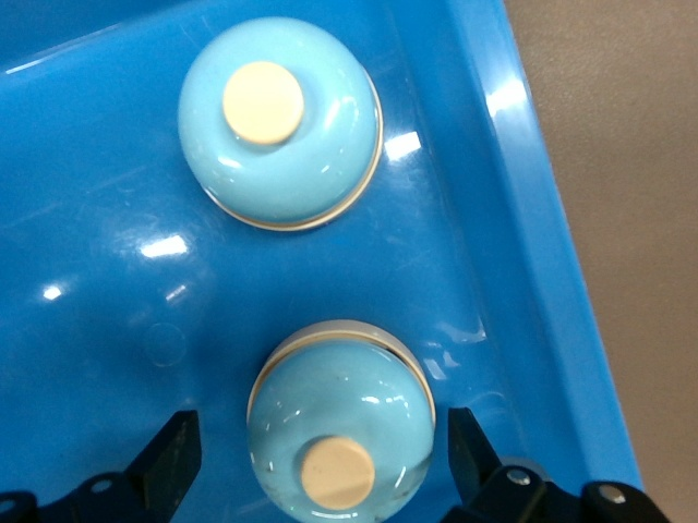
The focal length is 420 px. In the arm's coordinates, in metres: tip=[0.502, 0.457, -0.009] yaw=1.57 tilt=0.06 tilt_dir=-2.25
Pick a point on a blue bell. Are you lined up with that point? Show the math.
Blue bell: pixel (340, 427)
Where the gripper would land: (323, 416)
Offset right in the image ~ 0.010 m
Offset up in the image ~ 0.018 m, ignoring height (the point only appears below the landing spot because of the viewpoint)
Image right, in the arm's axes = (cos(yaw), sin(yaw)) = (cos(1.57), sin(1.57)) = (0.001, 1.000)
Image up, in the arm's axes = (-sin(yaw), cos(yaw)) = (-1.000, 0.001)
Move = offset right * image right + offset up * image up = 0.010 * (0.001, 1.000) + 0.018 * (-1.000, 0.001) = (-0.018, 0.010) m
Target = tip + move = (0.502, 0.457) + (-0.018, 0.010) = (0.484, 0.467) m
Length of the move = sqrt((-0.018)**2 + 0.010**2) = 0.021 m
Lined up (within 0.02 m)? 0.021 >= 0.02, so no
